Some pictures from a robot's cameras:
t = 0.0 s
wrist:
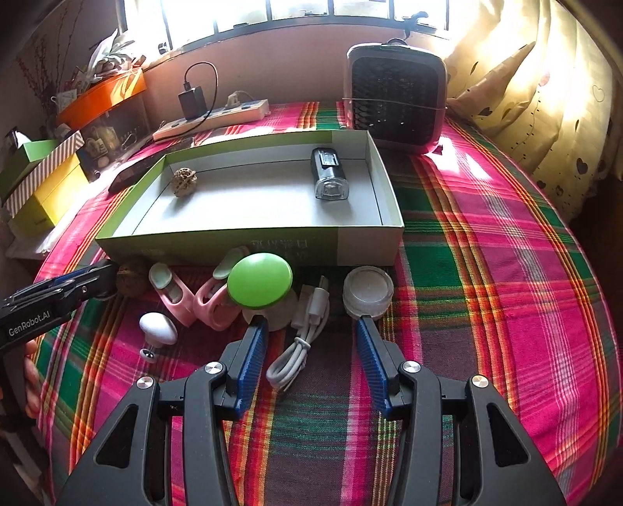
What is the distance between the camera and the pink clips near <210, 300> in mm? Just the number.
116

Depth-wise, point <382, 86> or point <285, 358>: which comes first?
point <285, 358>

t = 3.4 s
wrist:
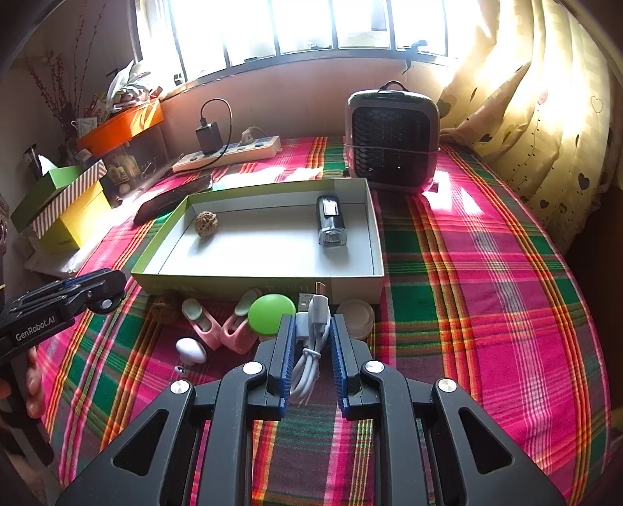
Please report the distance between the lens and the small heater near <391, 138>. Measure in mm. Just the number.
239

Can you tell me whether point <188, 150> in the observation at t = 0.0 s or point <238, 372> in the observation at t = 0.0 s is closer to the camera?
point <238, 372> in the observation at t = 0.0 s

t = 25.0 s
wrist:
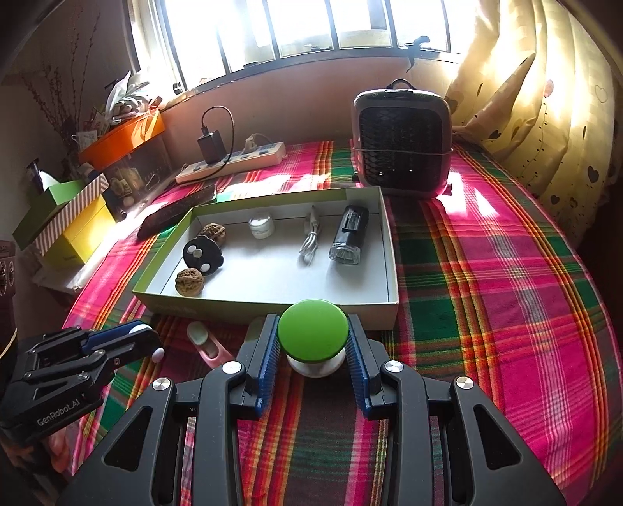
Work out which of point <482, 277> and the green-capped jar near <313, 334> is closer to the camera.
green-capped jar near <313, 334>

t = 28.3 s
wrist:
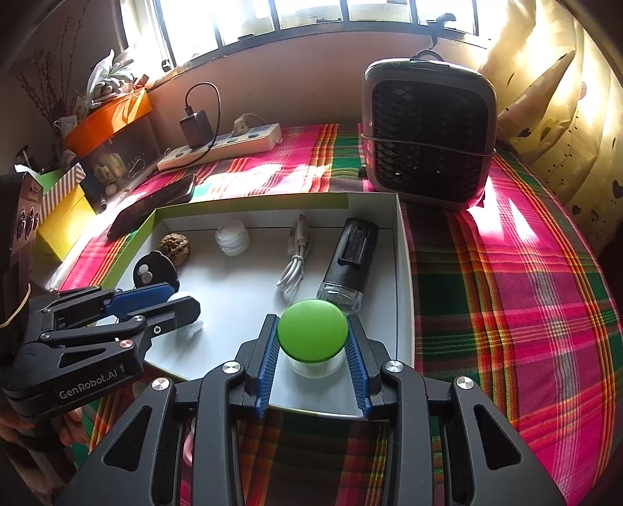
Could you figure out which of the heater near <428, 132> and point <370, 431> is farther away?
heater near <428, 132>

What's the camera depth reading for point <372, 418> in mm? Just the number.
65

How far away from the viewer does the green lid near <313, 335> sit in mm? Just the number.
103

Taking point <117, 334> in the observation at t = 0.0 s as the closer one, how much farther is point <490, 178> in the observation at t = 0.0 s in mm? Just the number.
88

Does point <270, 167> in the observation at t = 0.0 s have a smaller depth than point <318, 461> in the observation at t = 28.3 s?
no

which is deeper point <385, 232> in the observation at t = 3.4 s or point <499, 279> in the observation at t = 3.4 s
point <385, 232> in the observation at t = 3.4 s

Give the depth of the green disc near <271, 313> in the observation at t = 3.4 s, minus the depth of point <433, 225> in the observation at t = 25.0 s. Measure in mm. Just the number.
-76

